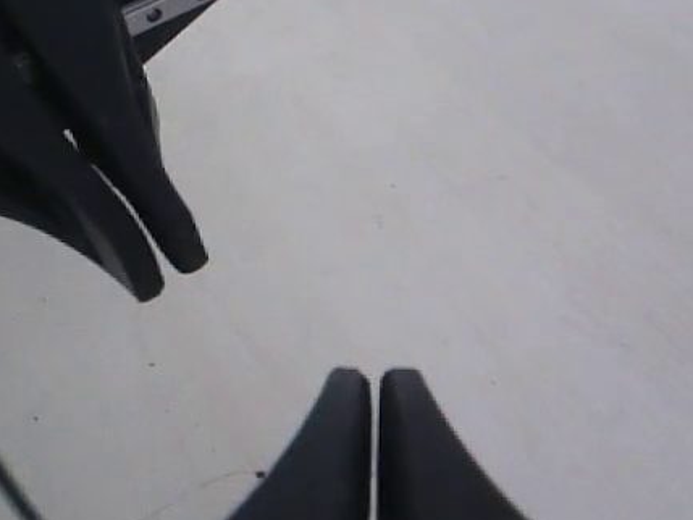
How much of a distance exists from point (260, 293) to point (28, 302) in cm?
12.6

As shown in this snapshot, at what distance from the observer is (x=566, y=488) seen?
0.289 metres

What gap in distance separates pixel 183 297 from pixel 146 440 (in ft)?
0.249

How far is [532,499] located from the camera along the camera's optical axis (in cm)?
28.9

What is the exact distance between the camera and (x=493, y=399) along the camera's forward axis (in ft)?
1.047

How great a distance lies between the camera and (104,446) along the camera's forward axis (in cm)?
34.9

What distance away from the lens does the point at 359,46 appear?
0.512 metres

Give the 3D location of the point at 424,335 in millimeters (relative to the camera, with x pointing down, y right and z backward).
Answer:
(33, 34, -348)

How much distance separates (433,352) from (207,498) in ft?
0.351

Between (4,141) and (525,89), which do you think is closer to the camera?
(4,141)

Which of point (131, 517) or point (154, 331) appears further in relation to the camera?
point (154, 331)

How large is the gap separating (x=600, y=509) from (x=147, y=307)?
0.228 m

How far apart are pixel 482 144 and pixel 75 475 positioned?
251 mm

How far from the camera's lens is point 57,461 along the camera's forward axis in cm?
35.0

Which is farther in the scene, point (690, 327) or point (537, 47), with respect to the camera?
point (537, 47)

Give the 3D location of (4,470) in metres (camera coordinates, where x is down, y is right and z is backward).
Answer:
(0.089, -0.145, -0.353)

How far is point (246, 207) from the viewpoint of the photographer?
16.96 inches

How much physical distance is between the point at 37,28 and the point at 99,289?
0.252 meters

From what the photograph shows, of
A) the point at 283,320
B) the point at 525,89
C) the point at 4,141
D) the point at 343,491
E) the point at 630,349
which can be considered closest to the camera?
the point at 343,491

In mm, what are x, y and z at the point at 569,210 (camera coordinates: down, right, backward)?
(-24, 107, -376)

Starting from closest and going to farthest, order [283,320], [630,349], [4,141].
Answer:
[4,141] → [630,349] → [283,320]

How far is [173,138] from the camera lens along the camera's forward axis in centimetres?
48.9

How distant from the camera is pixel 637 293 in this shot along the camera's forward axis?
336 mm
